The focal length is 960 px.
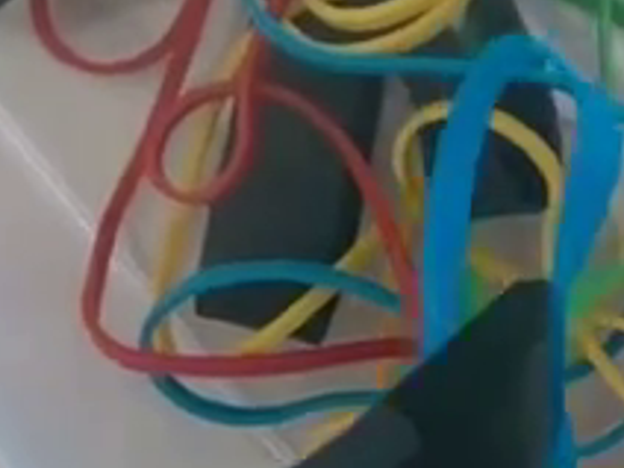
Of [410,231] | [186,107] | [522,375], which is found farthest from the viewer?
[186,107]

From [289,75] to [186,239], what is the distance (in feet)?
0.13

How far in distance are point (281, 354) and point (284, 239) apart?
0.02 meters

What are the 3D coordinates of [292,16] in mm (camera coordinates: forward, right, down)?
(150, -2, -34)

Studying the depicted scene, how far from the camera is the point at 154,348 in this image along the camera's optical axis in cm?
17.1

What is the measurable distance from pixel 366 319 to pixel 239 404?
0.03 metres

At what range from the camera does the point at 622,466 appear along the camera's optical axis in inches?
6.47

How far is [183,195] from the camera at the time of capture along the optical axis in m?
0.17

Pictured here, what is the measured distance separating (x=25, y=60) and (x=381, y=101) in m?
0.07

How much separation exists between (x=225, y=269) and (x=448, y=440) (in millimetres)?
89

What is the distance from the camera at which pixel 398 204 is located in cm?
15.1

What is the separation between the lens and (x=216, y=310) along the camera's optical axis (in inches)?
6.22

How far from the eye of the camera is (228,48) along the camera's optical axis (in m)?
0.17

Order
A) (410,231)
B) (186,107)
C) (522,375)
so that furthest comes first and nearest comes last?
1. (186,107)
2. (410,231)
3. (522,375)

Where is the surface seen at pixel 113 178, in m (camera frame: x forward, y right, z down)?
(0.180, -0.034, -0.010)

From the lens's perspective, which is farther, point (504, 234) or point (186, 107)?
point (186, 107)

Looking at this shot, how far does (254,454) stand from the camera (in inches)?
7.04

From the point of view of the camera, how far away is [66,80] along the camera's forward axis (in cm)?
18.1

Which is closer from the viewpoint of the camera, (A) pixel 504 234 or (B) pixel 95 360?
(A) pixel 504 234

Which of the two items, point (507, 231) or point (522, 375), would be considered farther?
point (507, 231)

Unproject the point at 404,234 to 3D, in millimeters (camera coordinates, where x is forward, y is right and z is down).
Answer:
(150, 15, 0)

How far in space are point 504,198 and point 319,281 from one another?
3.1 cm

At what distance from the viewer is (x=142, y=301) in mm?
181
